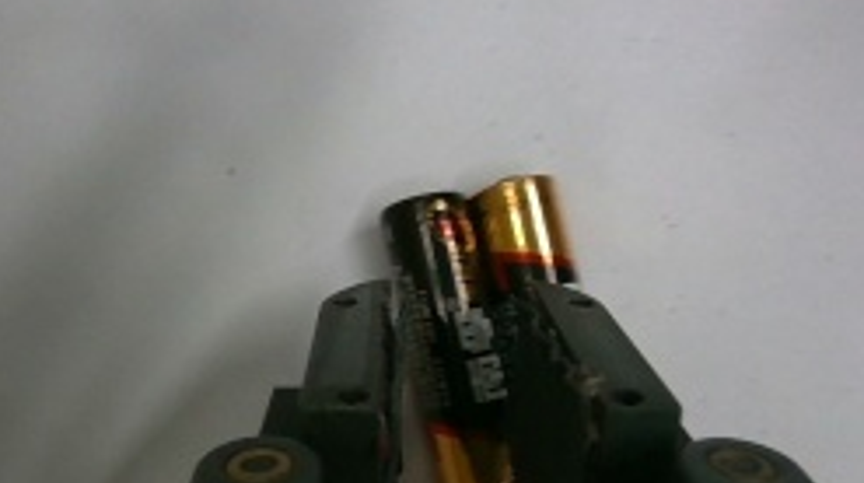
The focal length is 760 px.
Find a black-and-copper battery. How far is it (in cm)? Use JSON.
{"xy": [449, 337], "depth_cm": 9.7}
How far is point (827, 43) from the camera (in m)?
0.138
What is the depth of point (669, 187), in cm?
13.1
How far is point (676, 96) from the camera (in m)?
0.133
